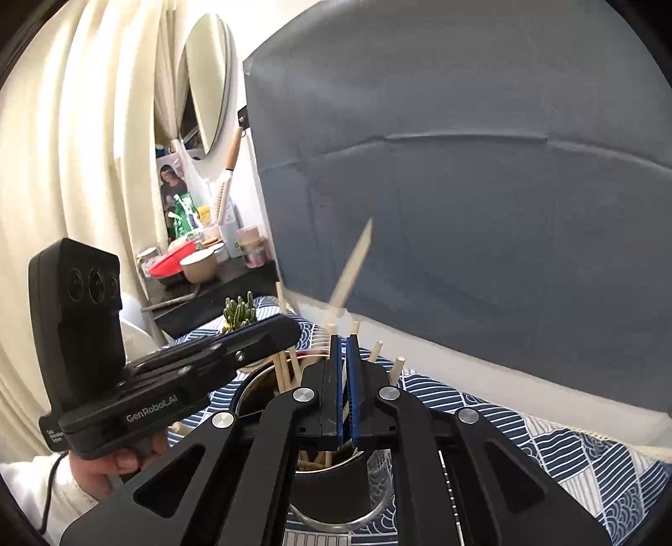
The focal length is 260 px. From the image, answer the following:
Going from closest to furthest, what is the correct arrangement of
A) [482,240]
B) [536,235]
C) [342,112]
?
[536,235] < [482,240] < [342,112]

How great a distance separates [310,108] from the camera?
37.8 centimetres

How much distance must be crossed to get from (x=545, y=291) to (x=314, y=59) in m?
0.491

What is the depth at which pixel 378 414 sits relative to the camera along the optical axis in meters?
0.075

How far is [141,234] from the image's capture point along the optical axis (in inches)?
35.06

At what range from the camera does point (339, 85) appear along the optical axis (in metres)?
0.318

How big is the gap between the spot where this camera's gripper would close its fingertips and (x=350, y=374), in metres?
0.034

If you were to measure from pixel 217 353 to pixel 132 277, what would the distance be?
1.118 metres

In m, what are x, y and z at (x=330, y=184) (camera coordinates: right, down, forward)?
(-0.008, -0.164, 0.423)

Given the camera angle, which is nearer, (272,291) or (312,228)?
(312,228)

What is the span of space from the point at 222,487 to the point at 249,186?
2.282ft

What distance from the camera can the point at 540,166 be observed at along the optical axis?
187mm

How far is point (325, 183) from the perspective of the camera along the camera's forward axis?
43.1 centimetres

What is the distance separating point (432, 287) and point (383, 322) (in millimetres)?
138

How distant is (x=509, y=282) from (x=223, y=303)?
598mm

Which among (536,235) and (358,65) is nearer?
(536,235)

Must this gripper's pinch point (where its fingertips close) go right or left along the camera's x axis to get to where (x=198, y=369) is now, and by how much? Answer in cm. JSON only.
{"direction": "left", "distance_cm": 6.1}

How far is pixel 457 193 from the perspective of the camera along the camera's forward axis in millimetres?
275

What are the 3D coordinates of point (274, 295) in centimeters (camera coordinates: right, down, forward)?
(-16.7, 4.3, 69.8)

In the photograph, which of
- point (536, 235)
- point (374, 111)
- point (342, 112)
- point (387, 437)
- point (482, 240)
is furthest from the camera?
point (342, 112)

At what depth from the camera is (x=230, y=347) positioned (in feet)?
0.402

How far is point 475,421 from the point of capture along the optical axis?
6.2cm

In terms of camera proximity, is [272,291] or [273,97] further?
[272,291]

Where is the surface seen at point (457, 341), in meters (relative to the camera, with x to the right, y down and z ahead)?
(0.189, 0.096, 0.361)

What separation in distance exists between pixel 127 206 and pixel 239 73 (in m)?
0.743

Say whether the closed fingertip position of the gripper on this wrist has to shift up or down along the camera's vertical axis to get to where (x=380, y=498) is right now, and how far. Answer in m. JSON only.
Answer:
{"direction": "down", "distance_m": 0.193}

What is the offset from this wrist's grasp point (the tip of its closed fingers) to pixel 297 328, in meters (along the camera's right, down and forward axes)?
(-0.023, -0.008, 0.022)
